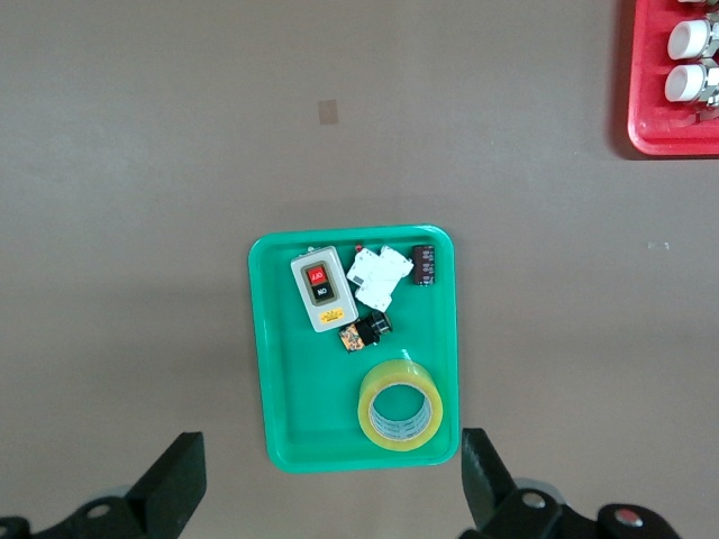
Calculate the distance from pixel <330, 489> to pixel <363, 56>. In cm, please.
It's about 59.9 centimeters.
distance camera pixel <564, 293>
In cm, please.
Its depth is about 59.3 centimeters.
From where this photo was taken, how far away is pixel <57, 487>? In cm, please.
Its depth is about 63.5 centimeters.
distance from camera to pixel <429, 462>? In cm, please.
The depth is 59.8 centimeters.
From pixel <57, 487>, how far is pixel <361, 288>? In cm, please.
approx 54.2 centimeters
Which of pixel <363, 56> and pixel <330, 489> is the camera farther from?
I think pixel <330, 489>.
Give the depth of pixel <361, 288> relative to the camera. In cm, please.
Roughly 55.5 centimeters.
